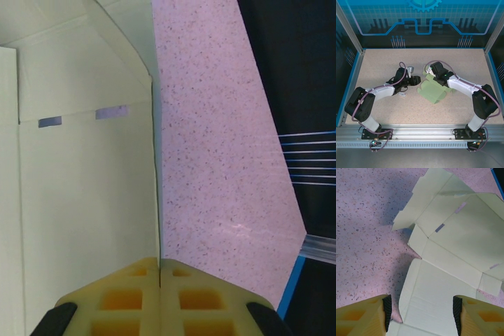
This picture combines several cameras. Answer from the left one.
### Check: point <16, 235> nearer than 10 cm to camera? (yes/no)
no

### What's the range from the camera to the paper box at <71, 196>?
16.0 cm

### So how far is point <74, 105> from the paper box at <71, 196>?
5.3 cm

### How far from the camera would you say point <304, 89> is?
41.6 cm

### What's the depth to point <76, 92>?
15.2 cm

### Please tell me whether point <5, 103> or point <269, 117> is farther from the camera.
point <269, 117>

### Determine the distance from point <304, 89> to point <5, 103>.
40.2 cm

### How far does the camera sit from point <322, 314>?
51.1 cm

